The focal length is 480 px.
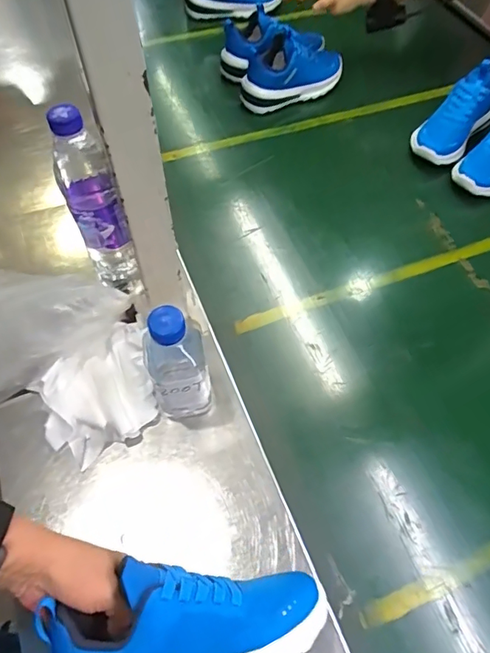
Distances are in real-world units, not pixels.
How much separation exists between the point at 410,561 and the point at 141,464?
11.48 inches

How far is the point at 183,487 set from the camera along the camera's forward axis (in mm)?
509

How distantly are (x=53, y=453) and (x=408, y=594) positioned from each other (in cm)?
38.7

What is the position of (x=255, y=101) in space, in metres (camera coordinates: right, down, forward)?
(0.017, -0.383, 0.823)

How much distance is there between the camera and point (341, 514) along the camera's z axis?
0.51 meters

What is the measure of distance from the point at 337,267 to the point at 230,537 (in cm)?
37.8

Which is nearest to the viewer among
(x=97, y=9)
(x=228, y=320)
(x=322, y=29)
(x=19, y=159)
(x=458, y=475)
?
(x=97, y=9)

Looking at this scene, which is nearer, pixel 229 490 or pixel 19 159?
pixel 229 490

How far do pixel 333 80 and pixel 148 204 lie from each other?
0.60 m

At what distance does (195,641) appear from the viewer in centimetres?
33.7

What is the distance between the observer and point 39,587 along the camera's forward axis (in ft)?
1.13

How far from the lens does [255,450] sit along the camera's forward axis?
20.30 inches

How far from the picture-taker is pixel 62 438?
51.6cm

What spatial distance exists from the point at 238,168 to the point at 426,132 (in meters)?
0.30

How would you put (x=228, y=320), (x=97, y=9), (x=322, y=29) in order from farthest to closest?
(x=322, y=29)
(x=228, y=320)
(x=97, y=9)

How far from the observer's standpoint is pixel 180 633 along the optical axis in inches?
13.17

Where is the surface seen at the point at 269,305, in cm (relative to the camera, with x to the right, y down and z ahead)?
(3.2, -2.8, 64.2)

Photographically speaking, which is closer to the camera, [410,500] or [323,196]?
[410,500]

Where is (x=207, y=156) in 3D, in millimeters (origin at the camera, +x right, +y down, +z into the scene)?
(-62, -278, 792)

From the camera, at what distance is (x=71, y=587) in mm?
342

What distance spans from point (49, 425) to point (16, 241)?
538mm

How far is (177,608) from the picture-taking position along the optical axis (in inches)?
13.26
